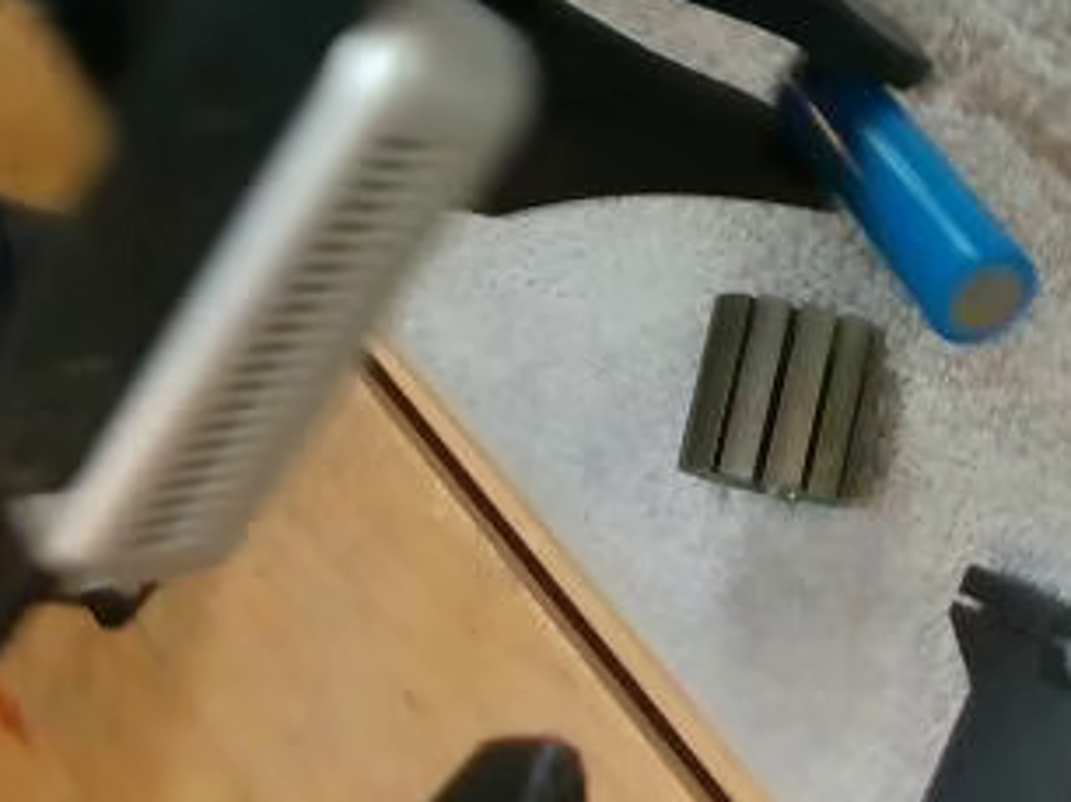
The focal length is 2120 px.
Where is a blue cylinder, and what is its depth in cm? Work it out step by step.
Location: (922, 215)
Opposite edges: (865, 233), (951, 161)
Size in the image = √((951 − 865)² + (233 − 161)²) = 112 px
Actual size ≈ 1.8 cm
Depth = focal length × actual size / size in the image = 2120 × 1.8 / 112 = 34.1 cm
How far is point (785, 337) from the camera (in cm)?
46.7
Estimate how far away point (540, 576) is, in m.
0.522
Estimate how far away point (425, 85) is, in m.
0.239
